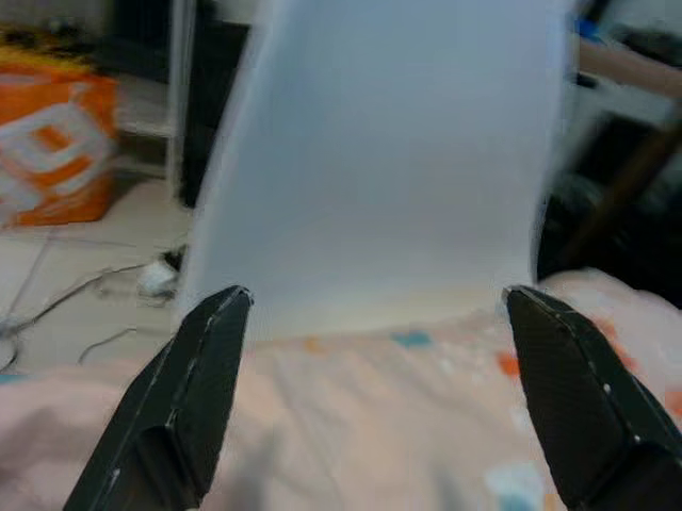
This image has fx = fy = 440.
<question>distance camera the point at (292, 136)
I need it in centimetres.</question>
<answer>32.9 centimetres</answer>
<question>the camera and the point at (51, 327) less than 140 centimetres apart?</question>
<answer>yes</answer>
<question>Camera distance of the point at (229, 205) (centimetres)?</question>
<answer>34.6 centimetres</answer>
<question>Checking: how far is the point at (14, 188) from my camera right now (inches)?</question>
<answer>39.7 inches</answer>
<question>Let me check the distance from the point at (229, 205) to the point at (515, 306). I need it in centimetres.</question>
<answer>27.7 centimetres</answer>
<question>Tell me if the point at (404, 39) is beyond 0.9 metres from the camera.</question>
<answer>no</answer>
